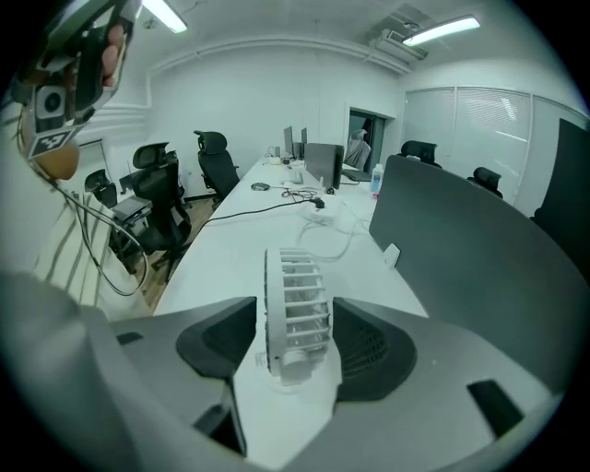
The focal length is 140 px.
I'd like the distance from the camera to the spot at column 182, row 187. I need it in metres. 2.29 m
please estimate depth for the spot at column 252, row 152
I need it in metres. 2.34 m
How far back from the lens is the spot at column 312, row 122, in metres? 2.13 m
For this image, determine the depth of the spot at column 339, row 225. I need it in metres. 0.47 m
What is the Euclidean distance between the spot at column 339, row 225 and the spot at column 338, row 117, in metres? 2.75 m
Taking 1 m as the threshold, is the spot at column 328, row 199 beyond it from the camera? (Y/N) N
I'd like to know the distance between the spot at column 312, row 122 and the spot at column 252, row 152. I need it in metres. 1.25 m
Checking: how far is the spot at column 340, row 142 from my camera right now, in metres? 2.37 m
